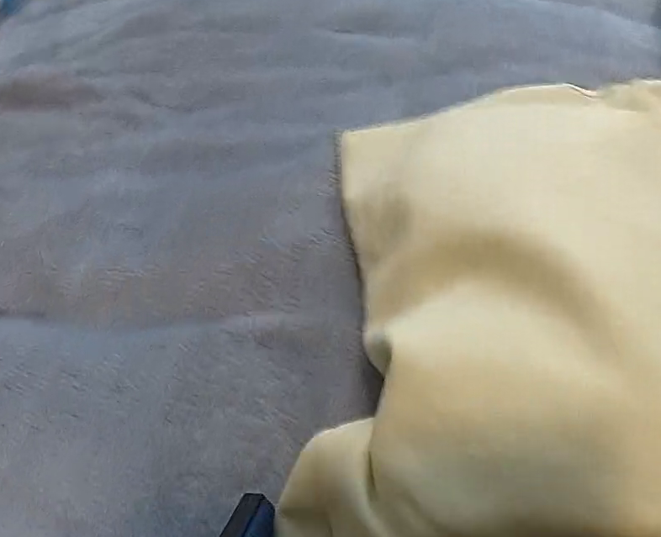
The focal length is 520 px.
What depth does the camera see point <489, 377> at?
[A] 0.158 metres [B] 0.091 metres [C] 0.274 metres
B
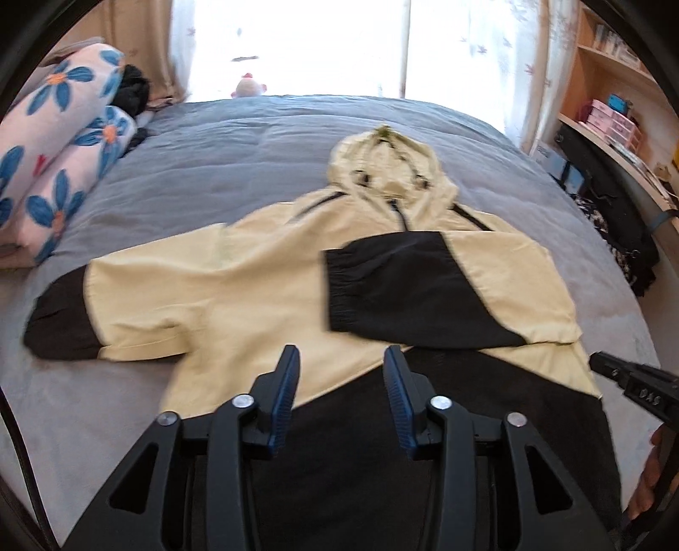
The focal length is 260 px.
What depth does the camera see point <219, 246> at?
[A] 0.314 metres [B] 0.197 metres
A
